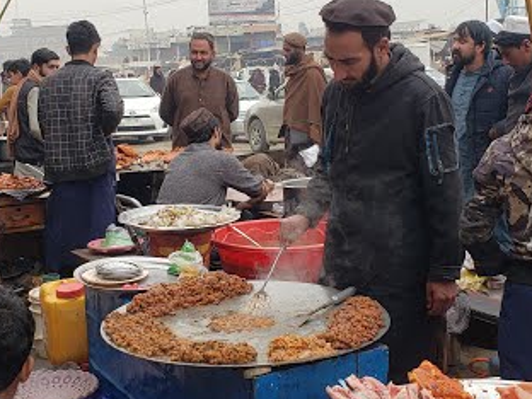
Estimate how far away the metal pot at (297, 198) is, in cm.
542.0
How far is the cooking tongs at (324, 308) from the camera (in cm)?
291.2
